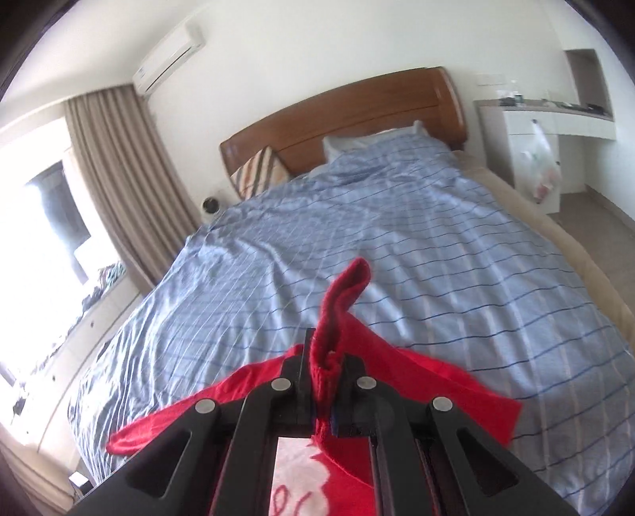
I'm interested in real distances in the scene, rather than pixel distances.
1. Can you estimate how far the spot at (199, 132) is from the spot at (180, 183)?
Straight-line distance, the spot at (180, 183) to the spot at (199, 132): 0.61 m.
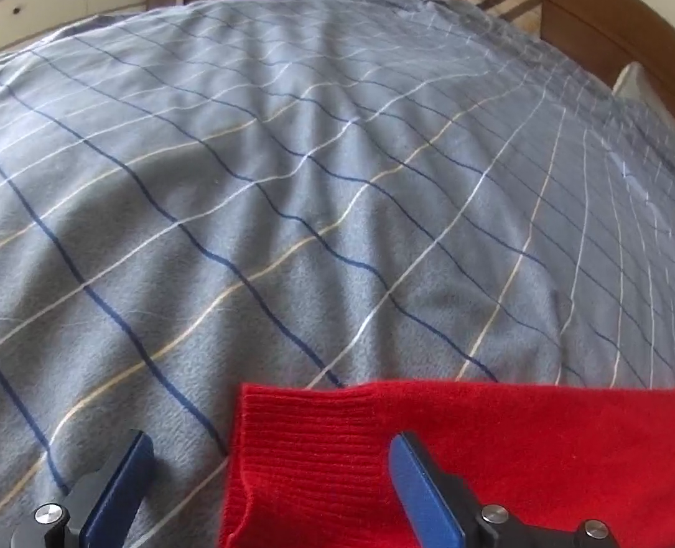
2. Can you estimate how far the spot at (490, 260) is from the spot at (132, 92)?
Straight-line distance, the spot at (132, 92) to the spot at (490, 260): 0.28 m.
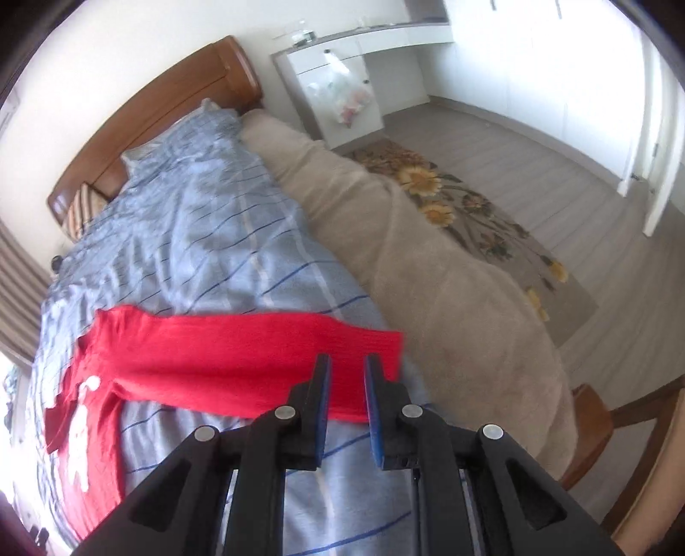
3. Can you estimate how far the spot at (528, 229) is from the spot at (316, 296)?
Straight-line distance, the spot at (316, 296) to the spot at (528, 229): 0.96 m.
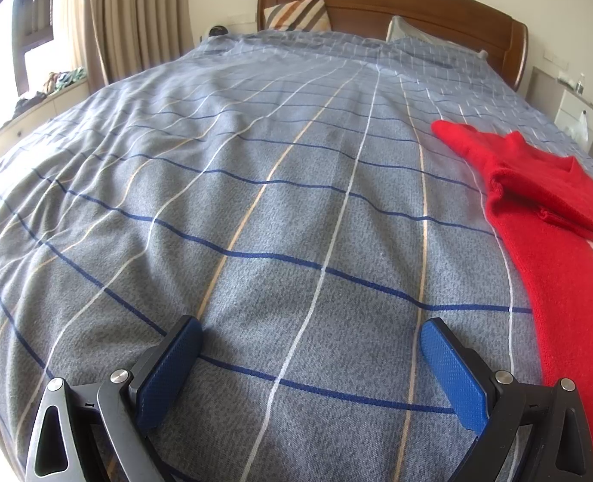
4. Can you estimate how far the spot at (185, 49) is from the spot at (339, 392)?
Straight-line distance, the spot at (339, 392) to the spot at (185, 49): 2.50 m.
